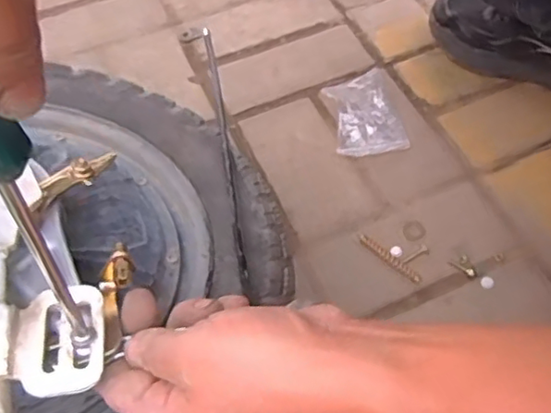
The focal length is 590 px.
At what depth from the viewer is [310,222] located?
23.21 inches

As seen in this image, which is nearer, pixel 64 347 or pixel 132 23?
pixel 64 347

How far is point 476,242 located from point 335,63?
1.014 ft

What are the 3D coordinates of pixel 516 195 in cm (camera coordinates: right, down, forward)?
(24.4, -1.2, 56.3)

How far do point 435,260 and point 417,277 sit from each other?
2.6 cm

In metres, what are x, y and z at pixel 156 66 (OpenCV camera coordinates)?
(-0.136, -0.168, 0.774)

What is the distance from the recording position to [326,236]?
581 millimetres

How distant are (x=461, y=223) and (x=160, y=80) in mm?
405

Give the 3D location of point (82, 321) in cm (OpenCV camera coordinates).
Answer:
(-8.8, 5.5, 29.9)

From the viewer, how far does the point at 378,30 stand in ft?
2.44

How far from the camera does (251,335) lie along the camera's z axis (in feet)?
0.81

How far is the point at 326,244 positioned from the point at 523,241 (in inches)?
7.53

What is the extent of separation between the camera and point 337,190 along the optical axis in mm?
609

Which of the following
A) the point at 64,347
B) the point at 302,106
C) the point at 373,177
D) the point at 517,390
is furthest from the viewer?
the point at 302,106

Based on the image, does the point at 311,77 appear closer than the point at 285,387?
No

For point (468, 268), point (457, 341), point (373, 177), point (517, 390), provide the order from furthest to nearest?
point (373, 177) > point (468, 268) > point (457, 341) > point (517, 390)

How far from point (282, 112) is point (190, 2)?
25.1 centimetres

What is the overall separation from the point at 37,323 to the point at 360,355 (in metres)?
0.15

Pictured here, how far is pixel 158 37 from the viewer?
2.650 feet

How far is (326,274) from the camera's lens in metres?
0.56

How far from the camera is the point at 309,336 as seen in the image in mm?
247

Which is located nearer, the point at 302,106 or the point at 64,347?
the point at 64,347

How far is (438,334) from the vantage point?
0.26 metres
